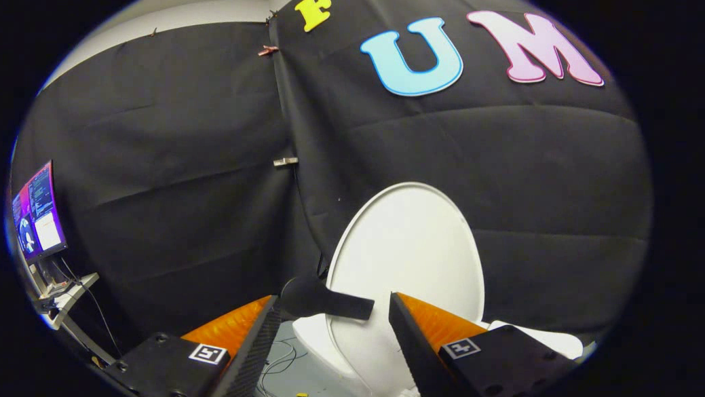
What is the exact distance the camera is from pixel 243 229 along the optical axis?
0.855 metres

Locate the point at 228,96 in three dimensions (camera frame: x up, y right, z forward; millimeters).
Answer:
(514, -517, 754)

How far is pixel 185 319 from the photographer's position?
638mm

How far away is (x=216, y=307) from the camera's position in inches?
29.56

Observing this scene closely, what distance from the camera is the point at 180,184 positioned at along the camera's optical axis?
662 millimetres

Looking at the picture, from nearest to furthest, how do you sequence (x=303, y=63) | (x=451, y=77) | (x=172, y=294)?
(x=451, y=77), (x=172, y=294), (x=303, y=63)

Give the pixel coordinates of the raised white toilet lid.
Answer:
[410, 255]

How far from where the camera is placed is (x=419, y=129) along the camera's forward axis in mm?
613

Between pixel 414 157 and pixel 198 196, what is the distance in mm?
799

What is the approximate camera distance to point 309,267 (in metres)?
1.066

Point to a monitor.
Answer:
(39,211)

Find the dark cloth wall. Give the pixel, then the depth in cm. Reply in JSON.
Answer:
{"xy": [179, 159], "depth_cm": 64.6}

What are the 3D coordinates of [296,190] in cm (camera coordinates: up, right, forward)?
(4.6, -26.3, 103.3)

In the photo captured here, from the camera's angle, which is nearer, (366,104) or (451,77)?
(451,77)

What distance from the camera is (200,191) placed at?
28.41 inches

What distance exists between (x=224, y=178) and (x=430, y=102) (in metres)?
0.804

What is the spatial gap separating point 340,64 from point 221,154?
62.2 centimetres

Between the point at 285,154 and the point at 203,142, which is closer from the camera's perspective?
the point at 203,142

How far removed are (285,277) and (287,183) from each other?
1.739 ft

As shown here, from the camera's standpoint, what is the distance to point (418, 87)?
22.01 inches
